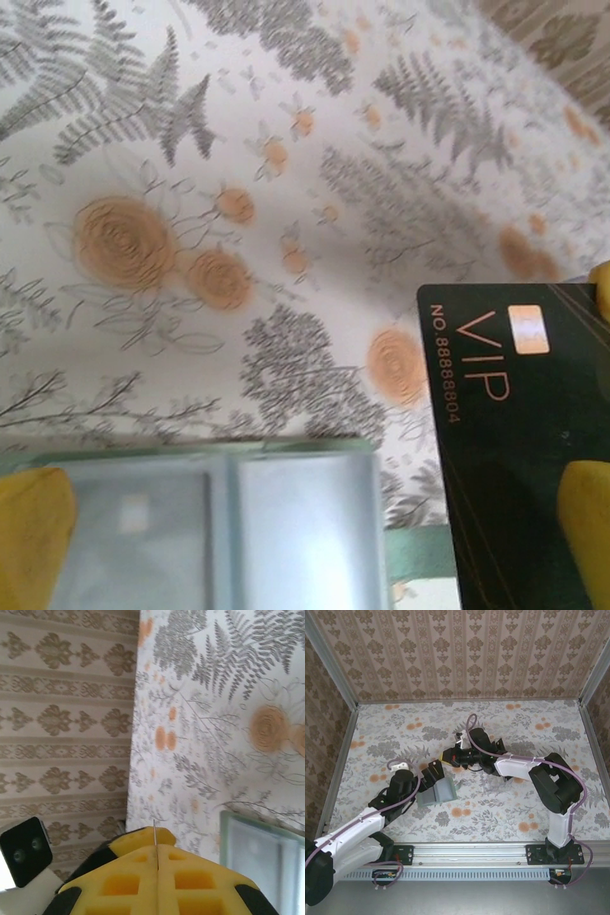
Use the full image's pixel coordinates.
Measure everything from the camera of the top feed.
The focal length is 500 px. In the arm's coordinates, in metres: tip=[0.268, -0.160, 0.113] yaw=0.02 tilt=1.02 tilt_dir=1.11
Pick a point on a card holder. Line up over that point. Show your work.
Card holder: at (227, 534)
Spot straight below the gripper: (152, 501)
Gap right in the image ≈ 0.029 m
Gap up in the image ≈ -0.011 m
Image right, in the arm's axes = (cos(yaw), sin(yaw)) = (cos(0.02), sin(0.02)) = (1.000, 0.020)
Image up, in the arm's axes = (-sin(yaw), cos(yaw)) = (-0.020, 1.000)
Move = gap right × image right + gap up × image up = 0.029 × (1.000, 0.020) + (-0.011) × (-0.020, 1.000) = (0.029, -0.010) m
New position = tip + move = (0.268, -0.160) + (0.029, -0.010) = (0.297, -0.170) m
Distance to move = √(0.029² + (-0.010)²) = 0.031 m
Lined up before the move (within 0.02 m)? 0.031 ≥ 0.02, so no
